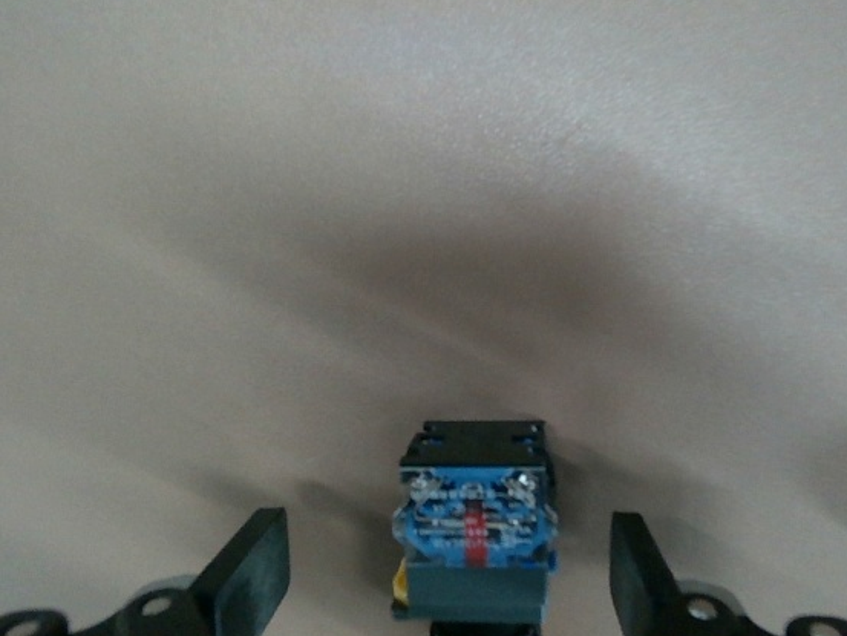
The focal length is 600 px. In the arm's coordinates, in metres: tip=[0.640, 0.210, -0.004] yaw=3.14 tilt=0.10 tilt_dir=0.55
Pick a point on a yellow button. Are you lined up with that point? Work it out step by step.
Yellow button: pixel (474, 532)
Where the gripper would land: (454, 529)
Error right in the picture ≈ 0.008 m
Error up in the picture ≈ 0.016 m
Picture right, in the arm's axes = (cos(yaw), sin(yaw)) = (cos(3.14), sin(3.14)) = (-1.000, 0.002)
Picture up, in the arm's axes = (-sin(yaw), cos(yaw)) = (-0.002, -1.000)
Move = error right × picture right + error up × picture up = 0.008 × (-1.000, 0.002) + 0.016 × (-0.002, -1.000) = (-0.008, -0.016) m
Goal = tip + move = (0.640, 0.210) + (-0.008, -0.016) = (0.632, 0.194) m
Length of the move = √((-0.008)² + (-0.016)²) = 0.018 m
Lined up (within 0.02 m)? 0.018 < 0.02, so yes
